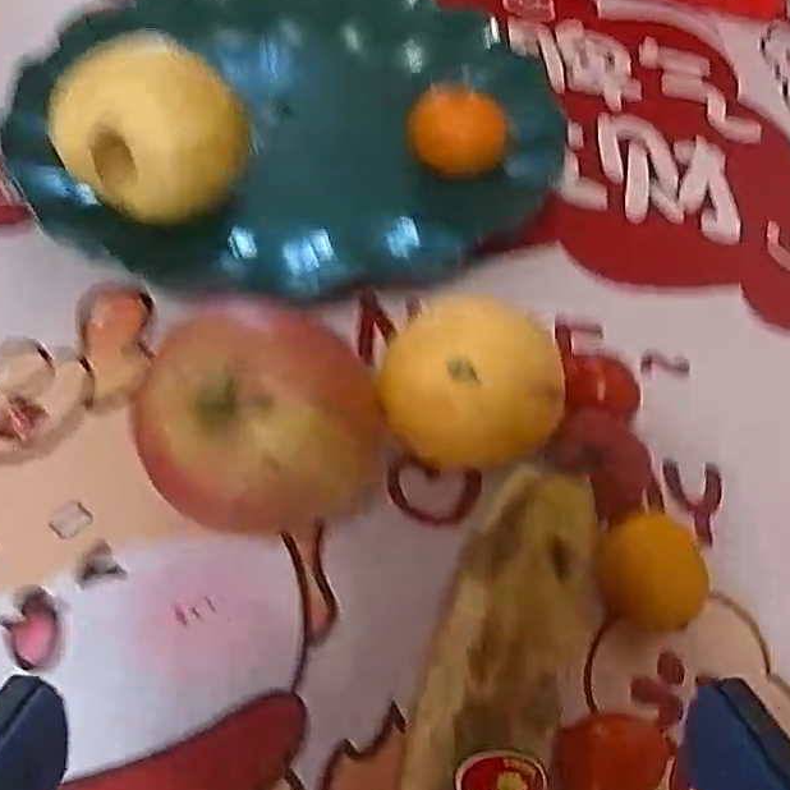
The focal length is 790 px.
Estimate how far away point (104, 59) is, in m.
0.234
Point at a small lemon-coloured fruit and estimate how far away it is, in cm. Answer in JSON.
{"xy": [651, 569], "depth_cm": 20.8}
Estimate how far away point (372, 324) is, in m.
0.272
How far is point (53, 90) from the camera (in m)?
0.299
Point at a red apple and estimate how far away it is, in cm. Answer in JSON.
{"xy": [260, 425], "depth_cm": 18.7}
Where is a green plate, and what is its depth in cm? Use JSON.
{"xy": [331, 205], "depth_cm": 29.0}
